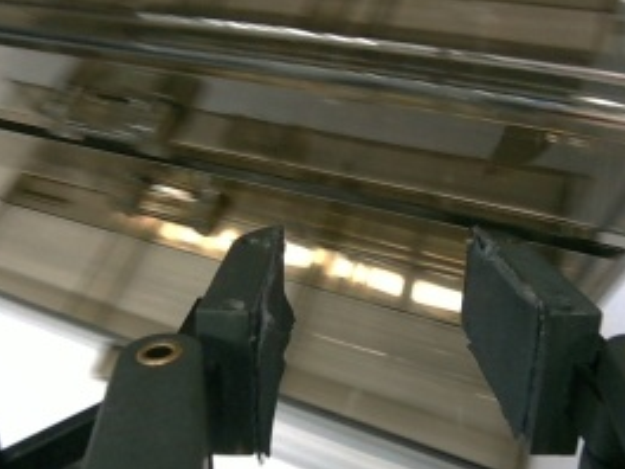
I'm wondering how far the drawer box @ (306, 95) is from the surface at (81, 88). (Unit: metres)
0.047 m

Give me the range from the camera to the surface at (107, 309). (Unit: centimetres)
19.4 cm

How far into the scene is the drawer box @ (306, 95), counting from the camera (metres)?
0.095 m

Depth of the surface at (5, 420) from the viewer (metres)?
0.179 m

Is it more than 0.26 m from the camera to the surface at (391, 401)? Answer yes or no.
No

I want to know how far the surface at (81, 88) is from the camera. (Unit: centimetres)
10.5 cm

